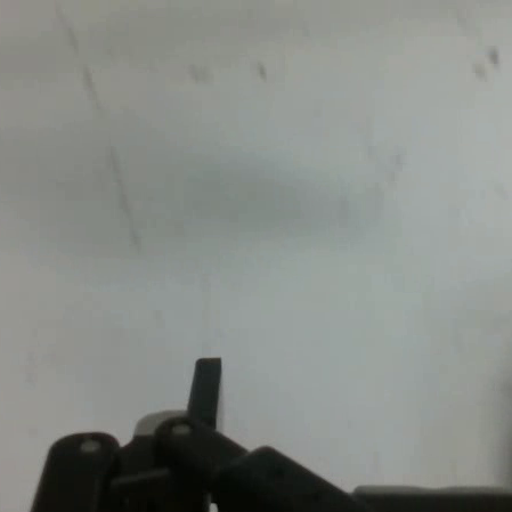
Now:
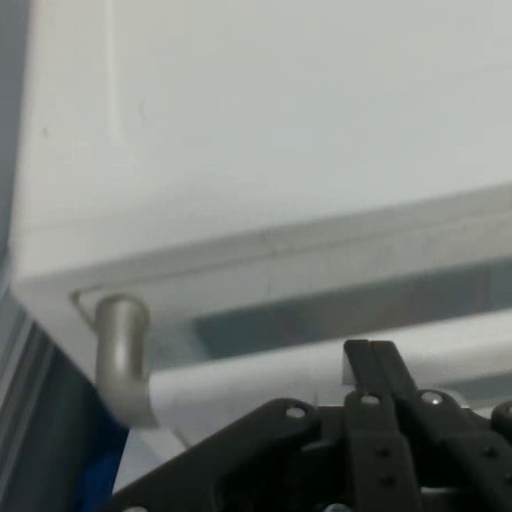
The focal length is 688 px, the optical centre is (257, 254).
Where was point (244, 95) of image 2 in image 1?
out of view
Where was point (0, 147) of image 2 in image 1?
out of view
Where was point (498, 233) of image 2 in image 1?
out of view
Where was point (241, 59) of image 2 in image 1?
out of view
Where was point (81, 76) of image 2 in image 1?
out of view
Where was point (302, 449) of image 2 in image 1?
moved
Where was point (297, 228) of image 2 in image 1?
out of view
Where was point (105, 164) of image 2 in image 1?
out of view
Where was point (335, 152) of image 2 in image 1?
out of view
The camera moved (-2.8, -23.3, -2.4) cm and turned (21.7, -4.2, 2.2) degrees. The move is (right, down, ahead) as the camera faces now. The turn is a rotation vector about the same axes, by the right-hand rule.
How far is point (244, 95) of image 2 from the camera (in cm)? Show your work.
In image 1: out of view, so can't triangulate
Depth ≈ 29.7 cm
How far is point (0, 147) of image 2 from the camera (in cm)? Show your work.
In image 1: out of view, so can't triangulate
Depth ≈ 75.2 cm
